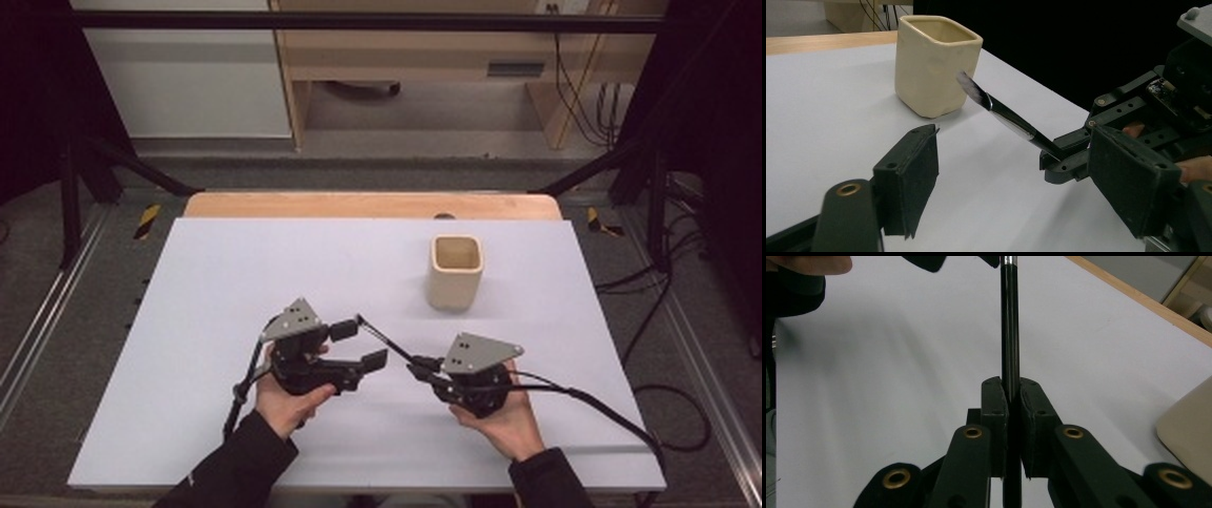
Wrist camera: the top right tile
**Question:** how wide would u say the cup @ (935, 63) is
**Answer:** 9.6 cm

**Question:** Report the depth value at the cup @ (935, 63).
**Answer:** 24.5 cm

